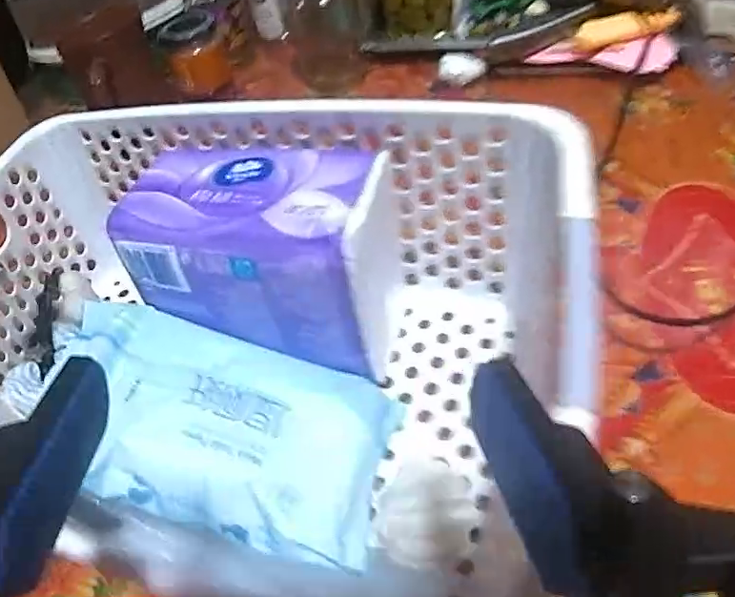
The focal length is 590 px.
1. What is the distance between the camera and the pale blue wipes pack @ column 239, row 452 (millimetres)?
Its depth is about 228mm.
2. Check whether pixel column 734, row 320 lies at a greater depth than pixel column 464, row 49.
no
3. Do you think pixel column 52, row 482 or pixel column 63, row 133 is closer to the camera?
Pixel column 52, row 482 is in front.
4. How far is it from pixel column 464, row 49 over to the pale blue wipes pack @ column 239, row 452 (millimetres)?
That's roughly 400mm.
